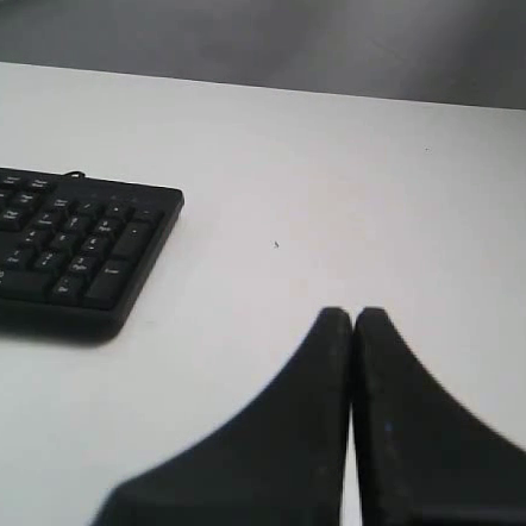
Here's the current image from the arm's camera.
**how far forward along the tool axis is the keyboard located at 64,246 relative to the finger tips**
23.1 centimeters.

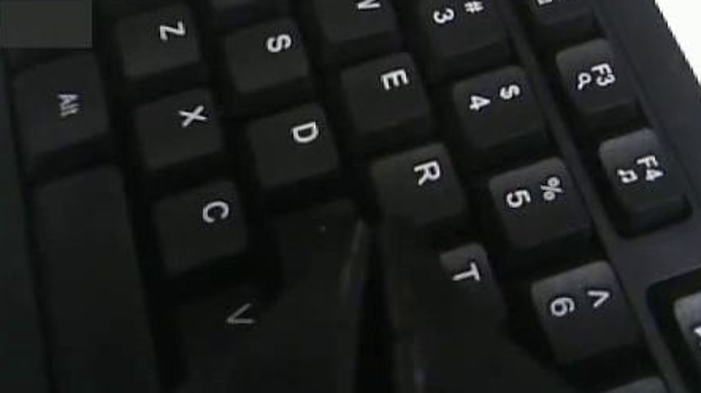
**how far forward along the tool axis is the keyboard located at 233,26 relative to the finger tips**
4.6 centimeters.

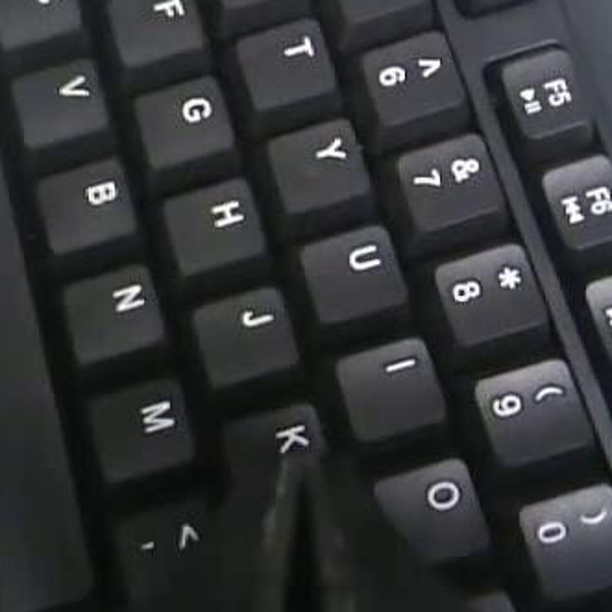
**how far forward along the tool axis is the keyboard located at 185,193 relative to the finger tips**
4.3 centimeters.

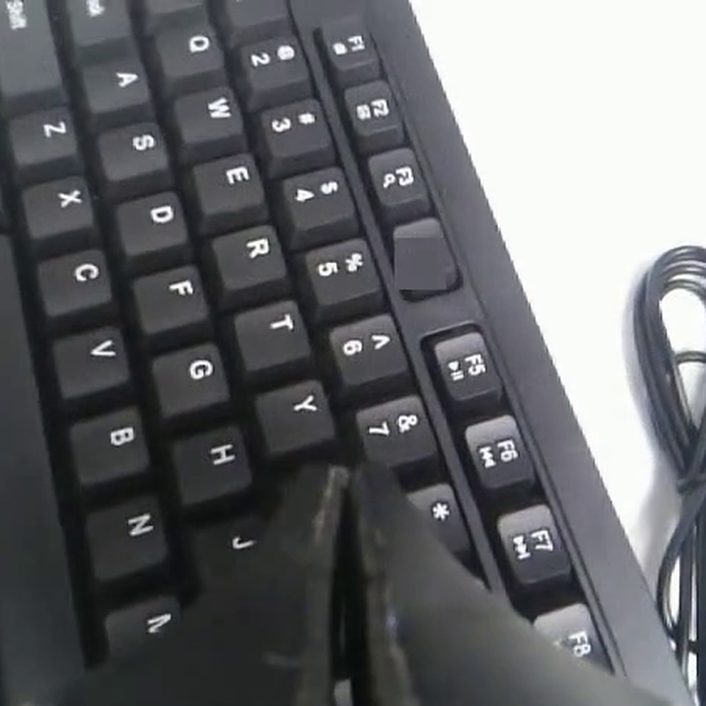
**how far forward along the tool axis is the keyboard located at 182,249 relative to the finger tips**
6.6 centimeters.

